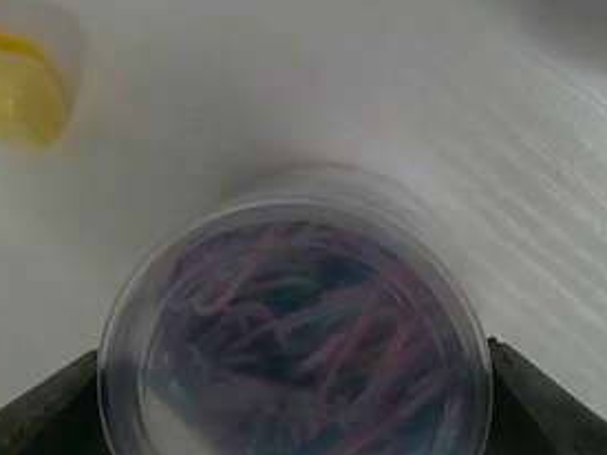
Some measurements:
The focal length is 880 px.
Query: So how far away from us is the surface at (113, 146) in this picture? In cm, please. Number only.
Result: 18.0
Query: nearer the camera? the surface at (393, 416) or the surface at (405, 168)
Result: surface at (393, 416)
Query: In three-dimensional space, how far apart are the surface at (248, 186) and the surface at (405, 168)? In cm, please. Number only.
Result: 3.2
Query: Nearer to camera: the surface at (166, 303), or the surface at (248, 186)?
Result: surface at (166, 303)
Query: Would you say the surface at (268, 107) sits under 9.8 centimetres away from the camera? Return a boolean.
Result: False
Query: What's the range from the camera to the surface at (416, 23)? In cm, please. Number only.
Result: 16.9
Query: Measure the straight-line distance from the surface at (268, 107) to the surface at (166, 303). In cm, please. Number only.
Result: 5.6
